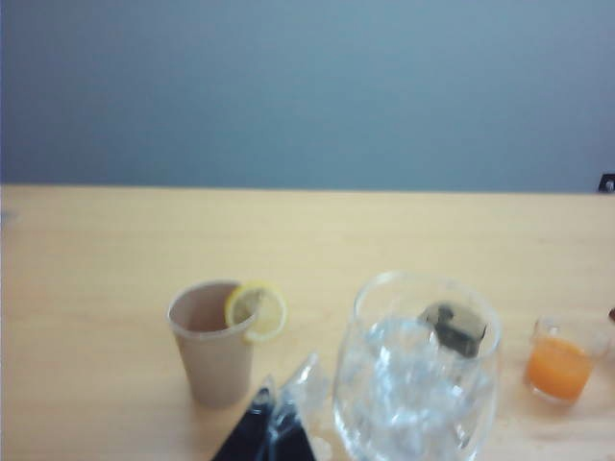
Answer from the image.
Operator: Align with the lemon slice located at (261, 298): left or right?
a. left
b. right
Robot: a
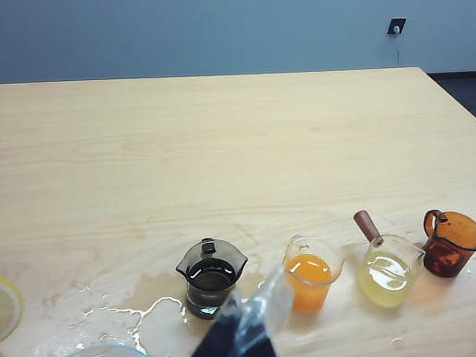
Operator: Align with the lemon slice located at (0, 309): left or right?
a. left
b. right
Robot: a
